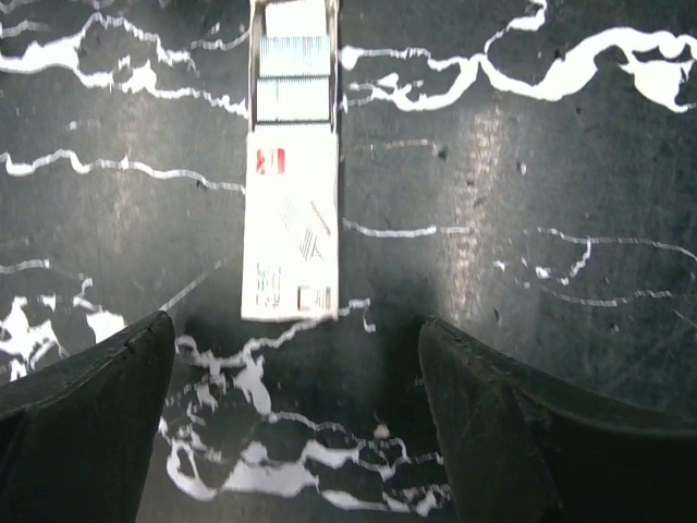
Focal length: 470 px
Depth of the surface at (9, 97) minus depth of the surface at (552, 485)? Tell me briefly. Looks like 77 mm.
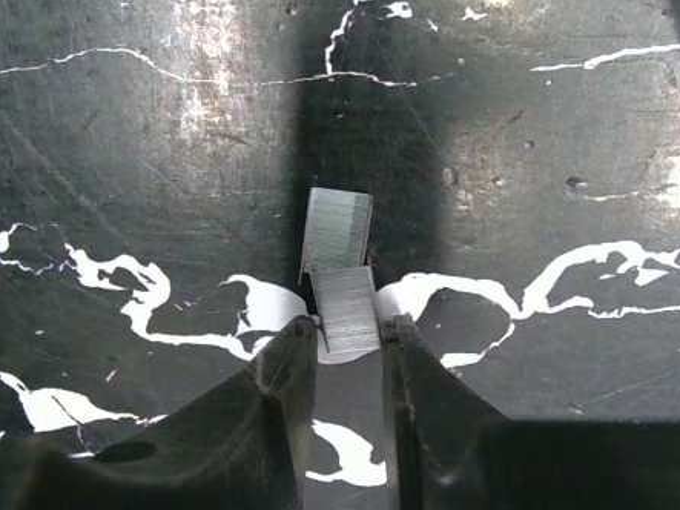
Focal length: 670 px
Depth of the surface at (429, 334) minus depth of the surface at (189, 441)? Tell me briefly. Looks like 73 mm.
